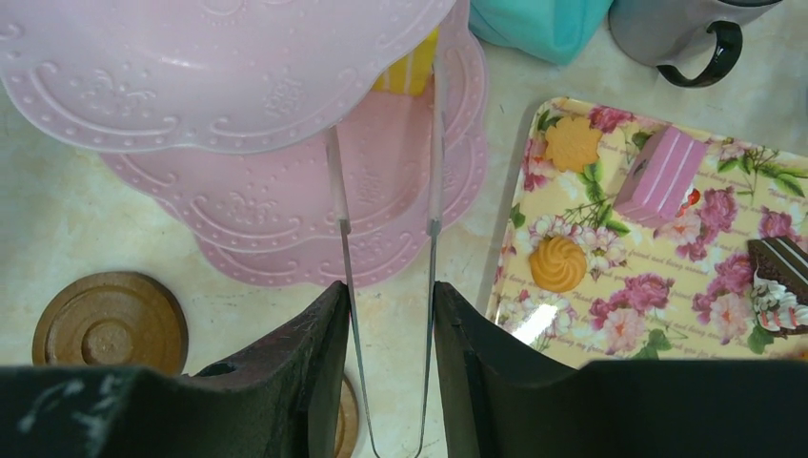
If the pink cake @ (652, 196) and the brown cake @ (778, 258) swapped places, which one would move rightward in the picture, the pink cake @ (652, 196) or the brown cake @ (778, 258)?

the pink cake

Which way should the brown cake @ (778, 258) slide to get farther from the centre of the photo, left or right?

right

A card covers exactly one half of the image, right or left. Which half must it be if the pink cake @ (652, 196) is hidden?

right

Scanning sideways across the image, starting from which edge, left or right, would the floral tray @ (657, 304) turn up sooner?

right

